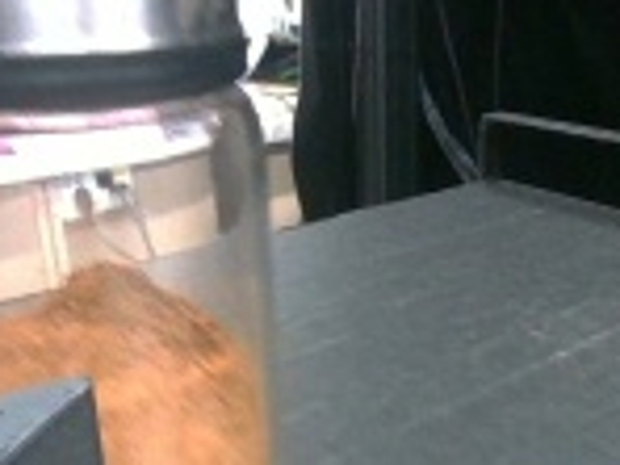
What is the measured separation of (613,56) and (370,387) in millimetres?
1196

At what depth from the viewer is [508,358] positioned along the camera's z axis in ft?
0.875

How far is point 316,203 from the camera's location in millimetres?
1731

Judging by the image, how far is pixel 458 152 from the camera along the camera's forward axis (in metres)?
1.606

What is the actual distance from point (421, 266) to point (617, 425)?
0.134 meters

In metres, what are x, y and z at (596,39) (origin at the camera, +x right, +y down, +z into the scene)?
(0.428, -0.288, 1.344)

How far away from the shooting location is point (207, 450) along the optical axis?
16.4cm

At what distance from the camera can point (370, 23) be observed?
4.969 feet

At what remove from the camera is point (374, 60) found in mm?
1530

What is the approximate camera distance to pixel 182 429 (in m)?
0.161

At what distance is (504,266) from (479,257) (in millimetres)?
12

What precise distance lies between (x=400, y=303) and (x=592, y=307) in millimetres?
66

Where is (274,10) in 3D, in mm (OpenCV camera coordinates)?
(-70, -503, 2199)

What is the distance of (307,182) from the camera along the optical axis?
1730 mm
